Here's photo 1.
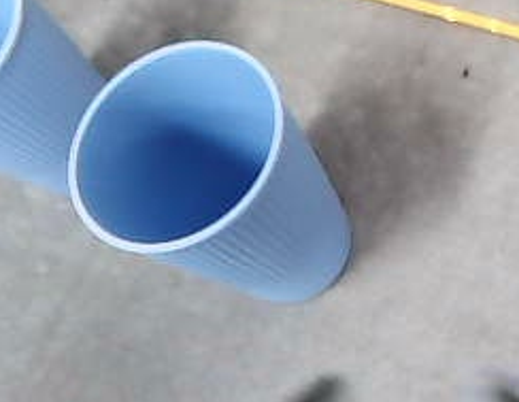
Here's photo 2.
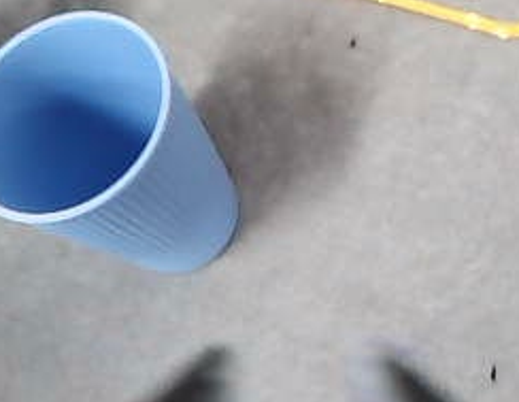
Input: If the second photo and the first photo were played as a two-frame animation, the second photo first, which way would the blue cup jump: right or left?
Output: right
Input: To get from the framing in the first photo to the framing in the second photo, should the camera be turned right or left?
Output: right
